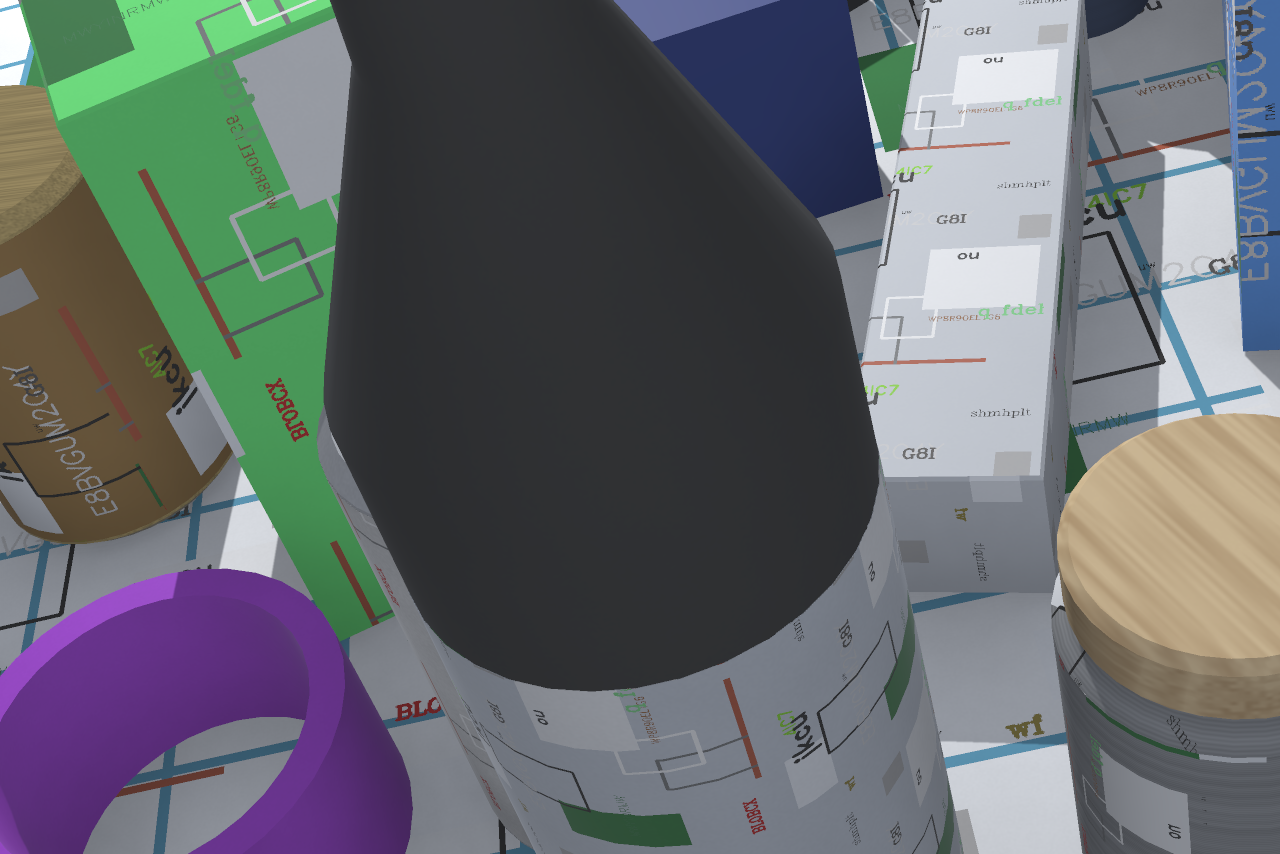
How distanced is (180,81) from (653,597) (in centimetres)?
18.4

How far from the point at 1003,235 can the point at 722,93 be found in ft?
0.315

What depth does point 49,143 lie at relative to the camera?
1.621ft

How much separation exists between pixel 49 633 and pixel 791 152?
0.244m

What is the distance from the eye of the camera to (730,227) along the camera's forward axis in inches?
9.88

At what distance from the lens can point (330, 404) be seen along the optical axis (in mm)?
273

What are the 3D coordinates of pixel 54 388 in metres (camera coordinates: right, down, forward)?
(-0.152, -0.010, 0.506)

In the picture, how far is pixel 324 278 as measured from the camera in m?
0.432

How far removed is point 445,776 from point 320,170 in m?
0.147

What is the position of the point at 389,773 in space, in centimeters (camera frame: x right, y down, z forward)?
(-5.7, 7.9, 44.6)

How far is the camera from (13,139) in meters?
0.499

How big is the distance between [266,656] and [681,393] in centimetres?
24.7

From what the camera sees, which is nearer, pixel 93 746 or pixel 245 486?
pixel 93 746

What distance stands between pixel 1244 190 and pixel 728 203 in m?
0.250

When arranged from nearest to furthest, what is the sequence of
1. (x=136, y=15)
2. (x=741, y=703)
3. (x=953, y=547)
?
(x=741, y=703), (x=136, y=15), (x=953, y=547)

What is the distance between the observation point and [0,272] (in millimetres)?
480

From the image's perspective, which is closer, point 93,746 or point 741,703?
point 741,703

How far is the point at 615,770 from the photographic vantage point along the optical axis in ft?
0.955

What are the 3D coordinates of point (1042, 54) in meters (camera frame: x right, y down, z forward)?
(0.111, -0.103, 0.539)

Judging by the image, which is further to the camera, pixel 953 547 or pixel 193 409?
pixel 193 409

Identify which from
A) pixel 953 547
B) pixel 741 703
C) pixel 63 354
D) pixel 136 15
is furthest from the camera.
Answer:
pixel 63 354

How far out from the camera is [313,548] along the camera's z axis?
18.84 inches

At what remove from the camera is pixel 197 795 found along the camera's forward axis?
1.565 feet
